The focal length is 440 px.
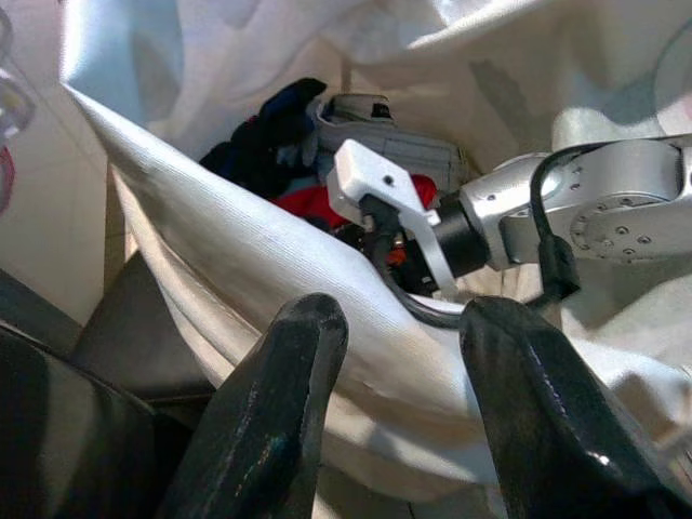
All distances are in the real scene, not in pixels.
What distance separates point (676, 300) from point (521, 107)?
0.659 feet

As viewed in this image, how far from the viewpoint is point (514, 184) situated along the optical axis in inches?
9.42

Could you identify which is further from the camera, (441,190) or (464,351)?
(441,190)

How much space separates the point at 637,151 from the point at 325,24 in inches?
10.07

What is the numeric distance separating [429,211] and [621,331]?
0.125 metres

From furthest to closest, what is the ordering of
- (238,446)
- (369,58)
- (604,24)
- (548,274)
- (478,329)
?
(369,58)
(604,24)
(548,274)
(478,329)
(238,446)

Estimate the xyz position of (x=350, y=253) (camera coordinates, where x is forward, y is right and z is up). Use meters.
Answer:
(0.131, 0.000, 0.002)

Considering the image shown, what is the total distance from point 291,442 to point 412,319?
0.071 metres

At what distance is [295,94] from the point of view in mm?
428

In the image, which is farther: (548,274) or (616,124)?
(616,124)

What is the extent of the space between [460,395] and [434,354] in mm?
13

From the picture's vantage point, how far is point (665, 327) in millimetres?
228

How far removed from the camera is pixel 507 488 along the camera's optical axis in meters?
0.078

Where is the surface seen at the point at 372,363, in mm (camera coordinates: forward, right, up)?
(129, 6, -30)

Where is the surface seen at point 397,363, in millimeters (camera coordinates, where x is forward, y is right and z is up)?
(124, 13, -29)

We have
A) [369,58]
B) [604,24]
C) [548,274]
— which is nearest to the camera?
[548,274]

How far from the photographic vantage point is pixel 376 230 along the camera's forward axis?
206 millimetres

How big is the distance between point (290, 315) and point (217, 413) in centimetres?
2.4

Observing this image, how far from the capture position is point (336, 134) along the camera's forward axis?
0.479m

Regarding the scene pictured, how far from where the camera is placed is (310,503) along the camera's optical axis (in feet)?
0.230

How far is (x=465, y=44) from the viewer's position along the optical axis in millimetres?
325

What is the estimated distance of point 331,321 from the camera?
0.089m

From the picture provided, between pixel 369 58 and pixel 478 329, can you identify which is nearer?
pixel 478 329
